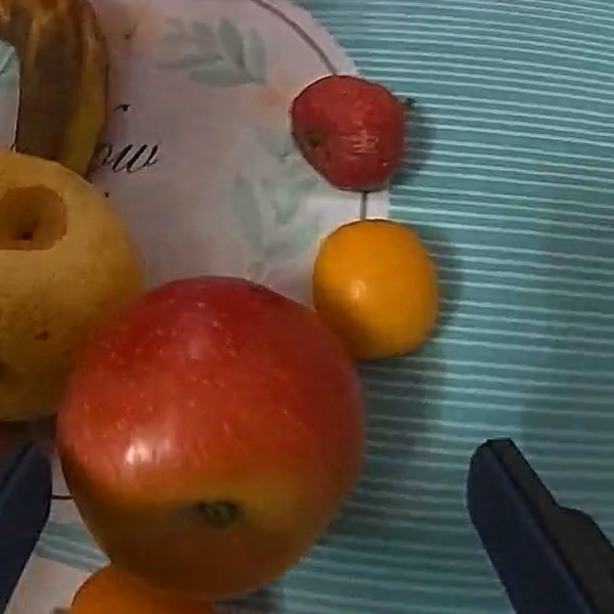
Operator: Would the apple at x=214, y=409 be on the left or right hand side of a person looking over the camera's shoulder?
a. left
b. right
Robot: a
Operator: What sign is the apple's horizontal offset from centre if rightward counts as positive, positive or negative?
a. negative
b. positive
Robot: a
